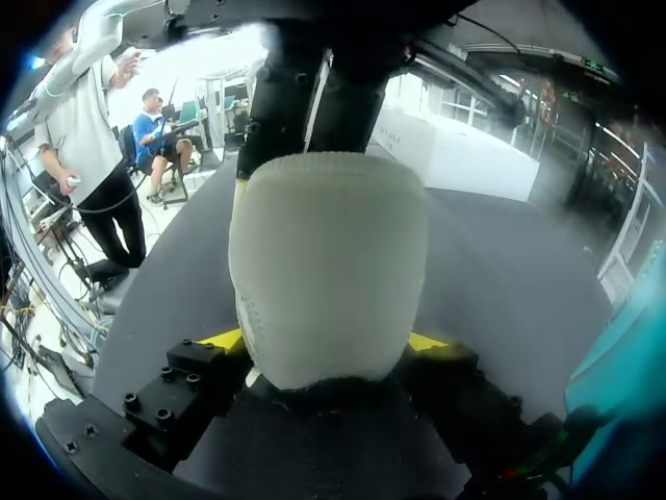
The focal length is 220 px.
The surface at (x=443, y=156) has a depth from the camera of 11 in.
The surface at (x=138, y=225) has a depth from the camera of 34 in.
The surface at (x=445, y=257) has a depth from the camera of 7 in.
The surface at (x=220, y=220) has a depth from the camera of 9 in.
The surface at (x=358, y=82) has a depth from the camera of 2 in.
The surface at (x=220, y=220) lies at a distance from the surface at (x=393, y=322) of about 9 in.
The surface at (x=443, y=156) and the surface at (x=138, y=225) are 53 in apart.
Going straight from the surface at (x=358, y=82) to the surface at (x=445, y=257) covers 7 in.
